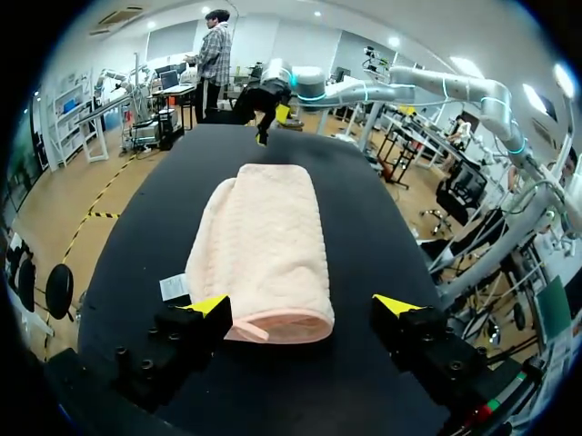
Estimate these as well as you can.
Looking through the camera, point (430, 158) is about three thousand three hundred seventy-five millimetres away.
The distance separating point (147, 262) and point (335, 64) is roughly four thousand three hundred twenty-four millimetres.
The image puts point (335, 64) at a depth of two thousand eight hundred thirty-one millimetres.
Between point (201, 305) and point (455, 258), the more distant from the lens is point (455, 258).
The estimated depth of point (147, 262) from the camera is two hundred thirty-six millimetres.
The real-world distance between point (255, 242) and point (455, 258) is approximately one thousand four hundred eighty-four millimetres.
